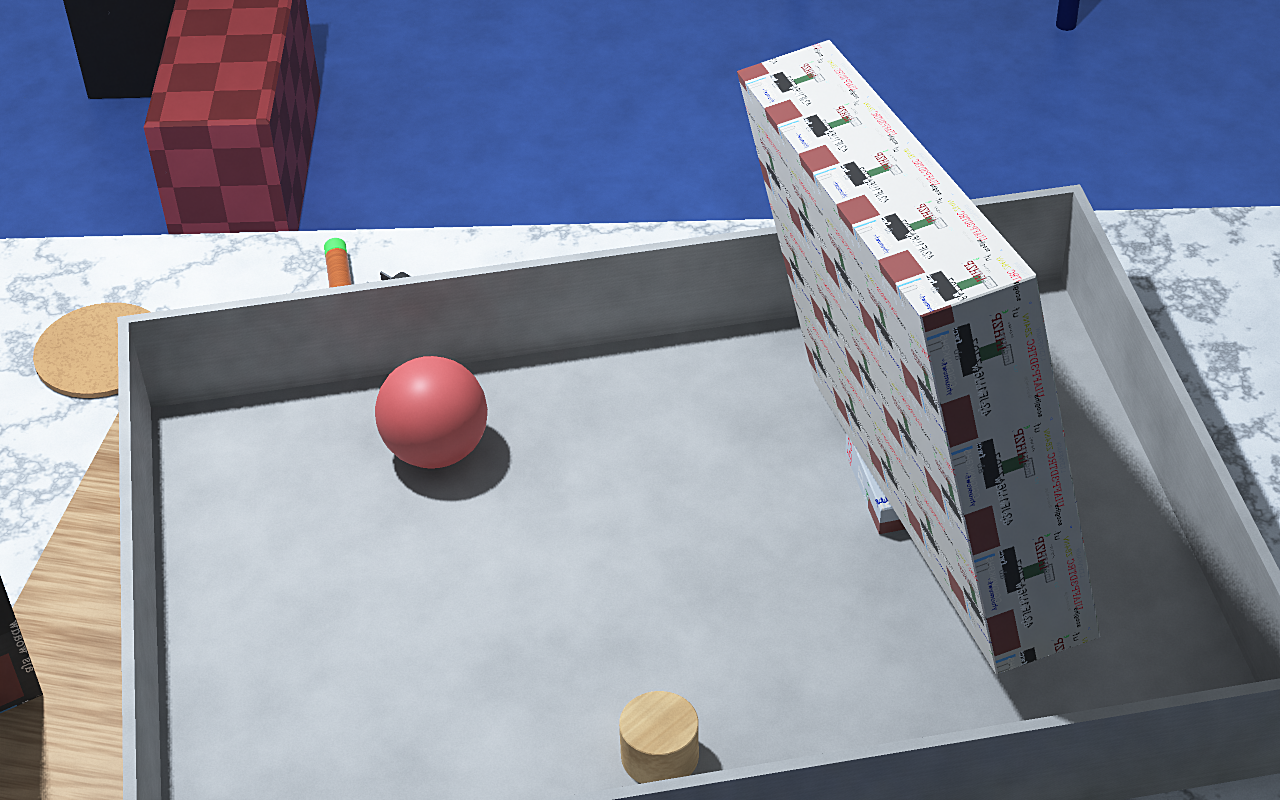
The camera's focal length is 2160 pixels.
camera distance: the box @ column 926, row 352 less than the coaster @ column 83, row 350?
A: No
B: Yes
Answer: B
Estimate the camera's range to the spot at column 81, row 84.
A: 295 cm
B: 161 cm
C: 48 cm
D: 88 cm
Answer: A
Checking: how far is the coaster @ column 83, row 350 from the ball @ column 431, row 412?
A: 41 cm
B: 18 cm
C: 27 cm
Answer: C
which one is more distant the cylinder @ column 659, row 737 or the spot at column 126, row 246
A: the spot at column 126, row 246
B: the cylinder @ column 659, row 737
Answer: A
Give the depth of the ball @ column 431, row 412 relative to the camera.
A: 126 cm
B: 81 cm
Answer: A
